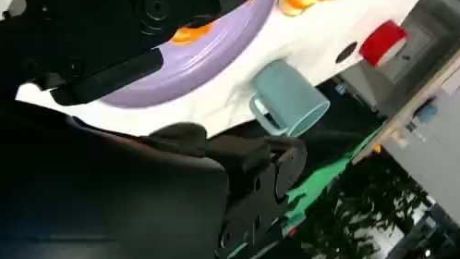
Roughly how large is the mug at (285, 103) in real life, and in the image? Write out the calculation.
Actual size ≈ 11.6 cm
Edges: (256, 74), (309, 127)
Size in the image = √((309 − 256)² + (127 − 74)²) = 75 px
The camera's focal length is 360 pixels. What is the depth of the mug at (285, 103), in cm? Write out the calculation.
Depth = focal length × actual size ÷ size in the image = 360 × 11.6 ÷ 75 = 55.7 cm
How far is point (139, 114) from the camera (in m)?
0.412
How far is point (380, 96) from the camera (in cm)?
208.3
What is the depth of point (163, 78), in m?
0.360
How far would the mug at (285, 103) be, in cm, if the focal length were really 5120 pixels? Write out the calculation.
Depth = focal length × actual size ÷ size in the image = 5120 × 11.6 ÷ 75 = 791.9 cm
